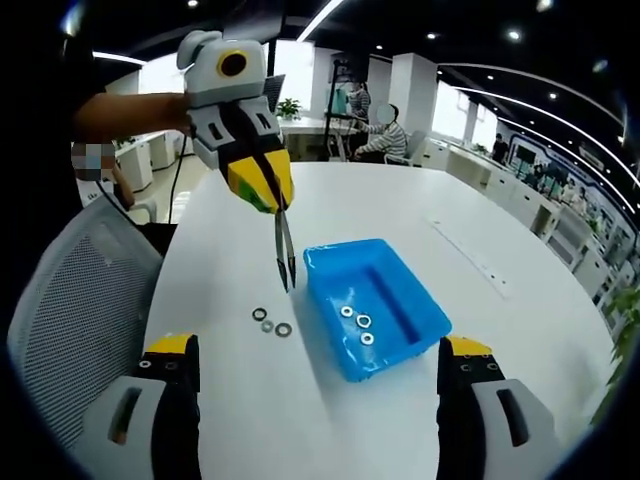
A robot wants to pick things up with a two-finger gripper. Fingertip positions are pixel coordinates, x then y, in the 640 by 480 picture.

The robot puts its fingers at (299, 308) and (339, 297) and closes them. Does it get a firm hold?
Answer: Yes

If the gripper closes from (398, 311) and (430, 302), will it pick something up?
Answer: Yes

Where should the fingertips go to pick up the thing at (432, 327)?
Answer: [[305, 313], [341, 306]]

